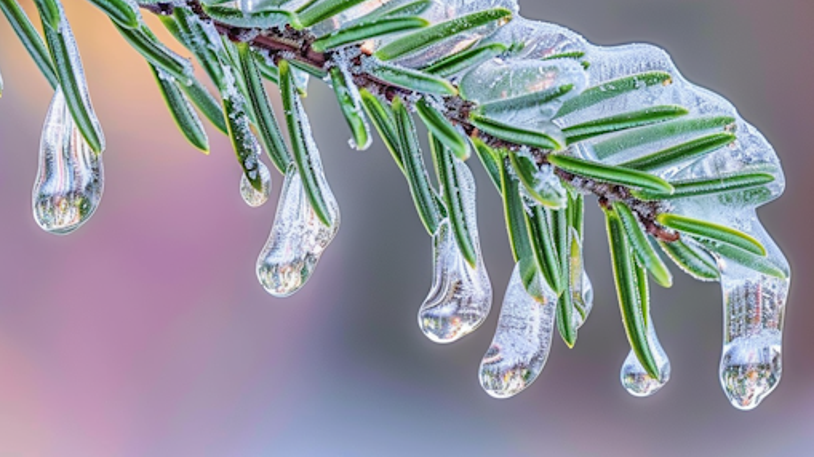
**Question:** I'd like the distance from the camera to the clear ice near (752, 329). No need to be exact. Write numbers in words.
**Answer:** One hundred eight millimetres.

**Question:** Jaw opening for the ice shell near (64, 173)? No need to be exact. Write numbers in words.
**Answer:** Eight millimetres.

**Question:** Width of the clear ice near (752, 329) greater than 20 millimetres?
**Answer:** No.

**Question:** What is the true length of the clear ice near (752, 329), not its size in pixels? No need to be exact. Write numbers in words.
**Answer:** Nineteen millimetres.

